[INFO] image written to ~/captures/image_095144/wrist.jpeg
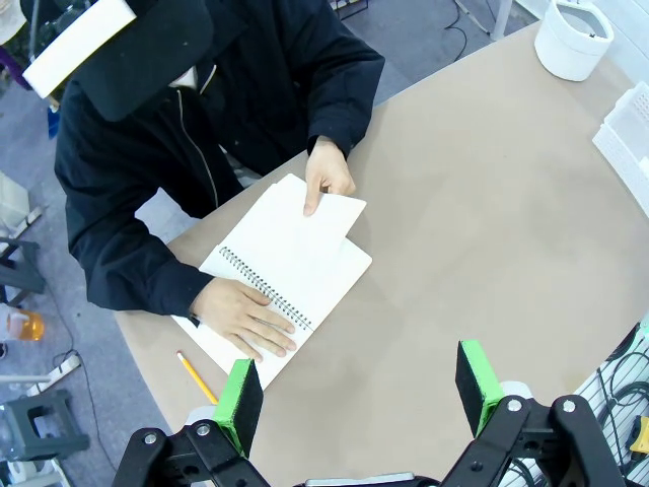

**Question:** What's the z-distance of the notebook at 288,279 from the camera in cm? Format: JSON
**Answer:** {"answer_cm": 56.2}

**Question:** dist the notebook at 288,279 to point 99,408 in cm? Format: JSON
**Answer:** {"answer_cm": 151.6}

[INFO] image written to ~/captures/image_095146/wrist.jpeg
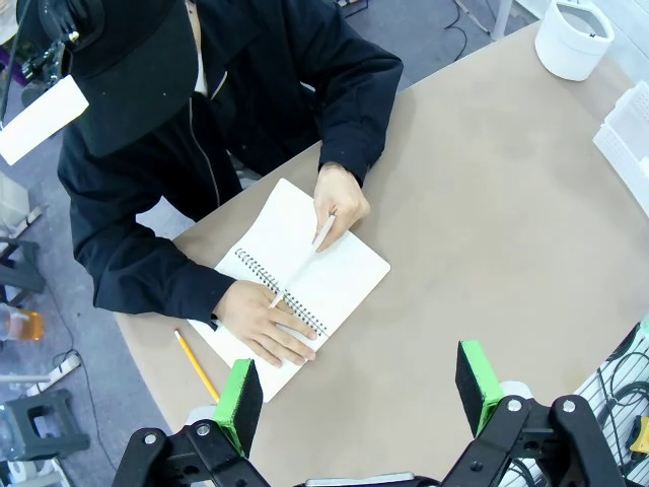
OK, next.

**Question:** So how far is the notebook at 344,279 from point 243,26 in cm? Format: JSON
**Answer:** {"answer_cm": 41.2}

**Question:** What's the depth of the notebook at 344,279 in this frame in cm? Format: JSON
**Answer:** {"answer_cm": 55.3}

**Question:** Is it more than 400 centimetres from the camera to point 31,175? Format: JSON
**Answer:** {"answer": false}

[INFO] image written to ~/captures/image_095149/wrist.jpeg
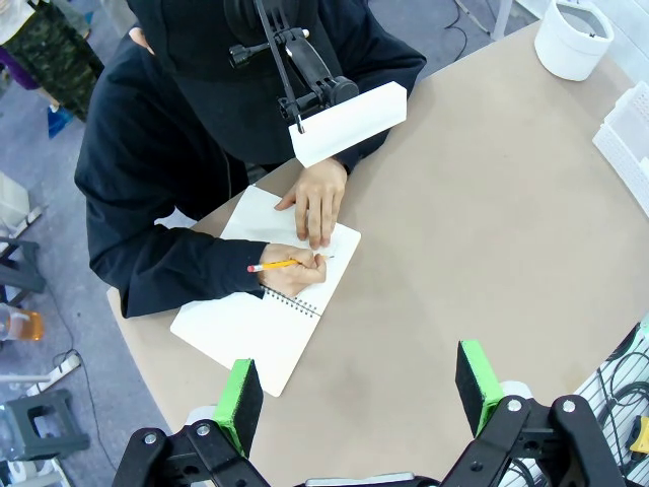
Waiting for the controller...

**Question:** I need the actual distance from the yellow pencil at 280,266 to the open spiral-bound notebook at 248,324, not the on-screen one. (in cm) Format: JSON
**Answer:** {"answer_cm": 12.1}

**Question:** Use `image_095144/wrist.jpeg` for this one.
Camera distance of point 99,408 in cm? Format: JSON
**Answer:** {"answer_cm": 142.0}

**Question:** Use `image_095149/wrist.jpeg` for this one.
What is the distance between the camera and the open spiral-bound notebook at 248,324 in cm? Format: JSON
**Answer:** {"answer_cm": 55.5}

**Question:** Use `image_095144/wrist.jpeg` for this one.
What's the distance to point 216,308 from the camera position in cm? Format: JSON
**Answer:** {"answer_cm": 52.9}

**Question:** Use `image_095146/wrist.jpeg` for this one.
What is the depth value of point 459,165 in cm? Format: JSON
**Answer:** {"answer_cm": 57.2}

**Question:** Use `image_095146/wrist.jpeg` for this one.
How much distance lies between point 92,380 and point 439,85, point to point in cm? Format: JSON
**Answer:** {"answer_cm": 183.6}

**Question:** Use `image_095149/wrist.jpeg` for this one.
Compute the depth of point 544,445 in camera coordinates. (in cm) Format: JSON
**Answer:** {"answer_cm": 8.9}

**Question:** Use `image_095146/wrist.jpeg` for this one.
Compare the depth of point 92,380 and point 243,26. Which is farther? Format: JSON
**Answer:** {"answer": "point 92,380"}

